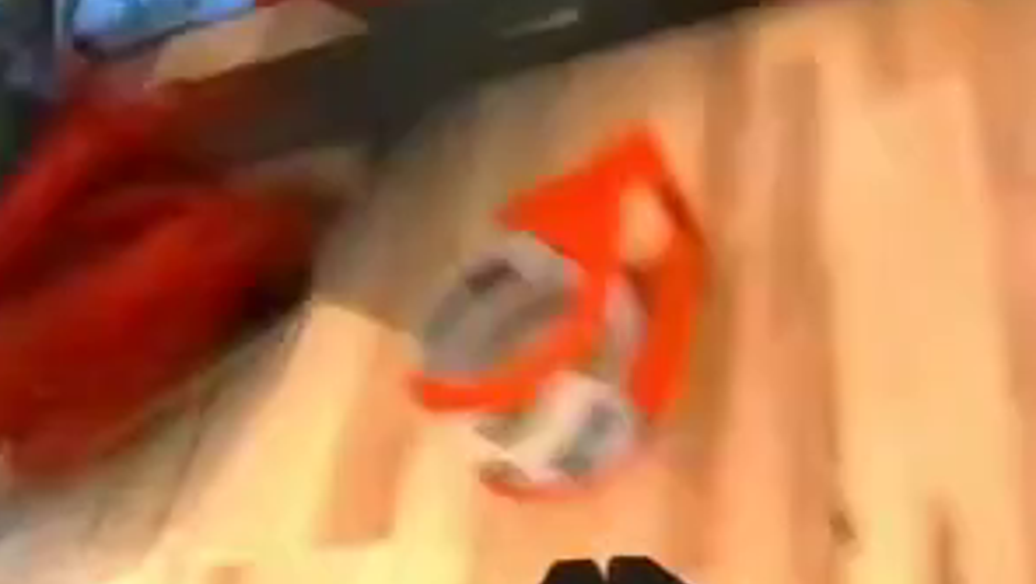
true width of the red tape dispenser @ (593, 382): 3.5 inches
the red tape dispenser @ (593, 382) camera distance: 14.9 inches
